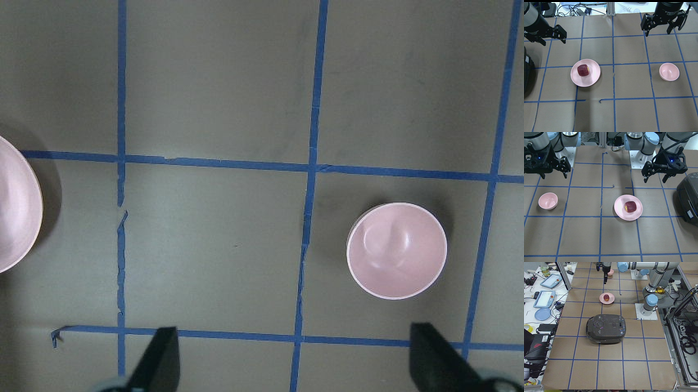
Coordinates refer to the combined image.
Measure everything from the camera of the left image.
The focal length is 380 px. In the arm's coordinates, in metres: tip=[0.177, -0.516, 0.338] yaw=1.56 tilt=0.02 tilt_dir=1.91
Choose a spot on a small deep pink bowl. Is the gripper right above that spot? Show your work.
Small deep pink bowl: at (397, 251)
Spot straight below the gripper: (271, 216)
Offset right in the image ≈ 0.163 m
Offset up in the image ≈ -0.048 m
Image right, in the arm's axes = (cos(yaw), sin(yaw)) = (cos(1.56), sin(1.56)) = (0.011, 1.000)
Image up, in the arm's axes = (-sin(yaw), cos(yaw)) = (-1.000, 0.011)
Move = offset right * image right + offset up * image up = 0.163 * (0.011, 1.000) + (-0.048) * (-1.000, 0.011) = (0.050, 0.162) m
Target = tip + move = (0.177, -0.516) + (0.050, 0.162) = (0.227, -0.354) m
Distance to move = sqrt(0.050^2 + 0.162^2) = 0.170 m
Lined up (within 0.02 m)? 0.170 >= 0.02, so no
